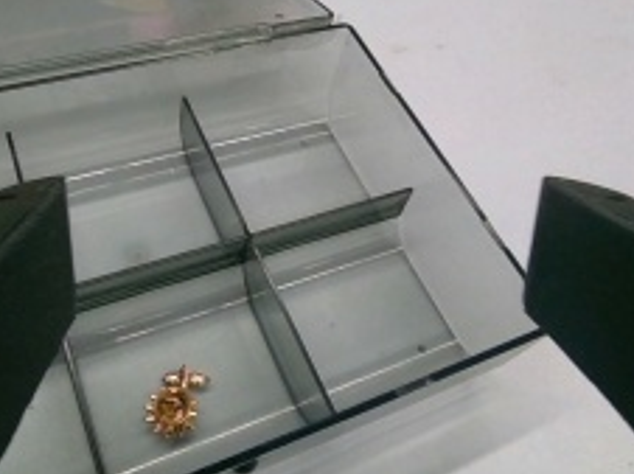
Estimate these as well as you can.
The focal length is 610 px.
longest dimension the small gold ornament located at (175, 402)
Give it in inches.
close to 0.8 in
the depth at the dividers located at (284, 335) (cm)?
17.7 cm.
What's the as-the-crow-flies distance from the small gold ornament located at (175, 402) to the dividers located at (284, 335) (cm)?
About 3.7 cm, straight-line.
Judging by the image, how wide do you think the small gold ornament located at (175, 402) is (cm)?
I'd estimate 1.5 cm.
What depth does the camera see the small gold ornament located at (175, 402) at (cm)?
Roughly 17.6 cm.
